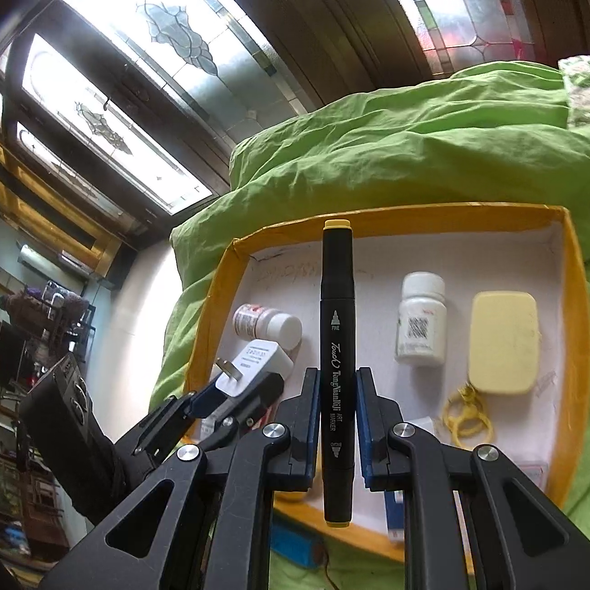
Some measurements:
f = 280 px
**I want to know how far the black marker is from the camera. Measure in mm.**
112 millimeters

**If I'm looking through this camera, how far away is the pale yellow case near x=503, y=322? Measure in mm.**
147 millimeters

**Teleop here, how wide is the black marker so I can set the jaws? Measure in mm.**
14 millimeters

